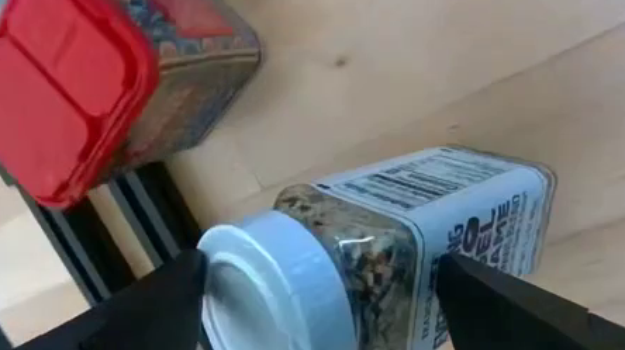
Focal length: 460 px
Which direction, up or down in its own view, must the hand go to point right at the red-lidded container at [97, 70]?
Shift up, then it points at the red-lidded container at [97, 70].
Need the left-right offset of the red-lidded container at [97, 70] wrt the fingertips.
Roughly 2.1 in to the left for the red-lidded container at [97, 70].
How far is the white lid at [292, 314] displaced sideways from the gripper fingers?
It's 0.2 in to the left.
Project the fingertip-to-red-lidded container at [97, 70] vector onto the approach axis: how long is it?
Approx. 0.9 in.
